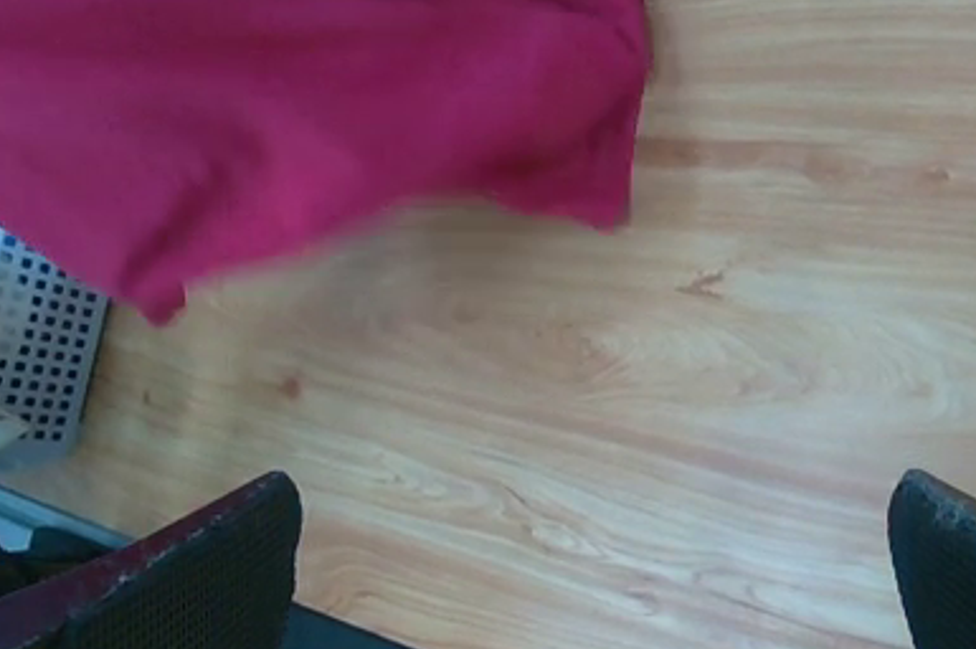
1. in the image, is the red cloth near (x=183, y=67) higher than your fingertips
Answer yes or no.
Yes.
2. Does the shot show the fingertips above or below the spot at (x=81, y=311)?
The fingertips appear below the spot at (x=81, y=311) in the shot.
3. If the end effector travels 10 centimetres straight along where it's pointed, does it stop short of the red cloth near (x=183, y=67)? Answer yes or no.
yes
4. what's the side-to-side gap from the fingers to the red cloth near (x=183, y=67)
That's 15.3 centimetres left.
